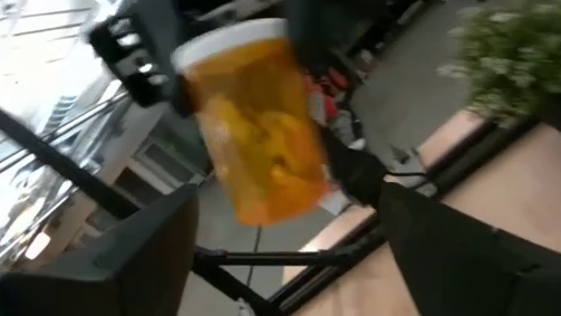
how far forward along the gripper's axis is the translucent orange medicine bottle at (x=235, y=64) relative to the finger tips
I need it in cm. Roughly is fine. Return JSON.
Answer: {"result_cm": 3}
Does aligning the hand with the translucent orange medicine bottle at (x=235, y=64) involve moving right? Return JSON.
Answer: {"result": false}
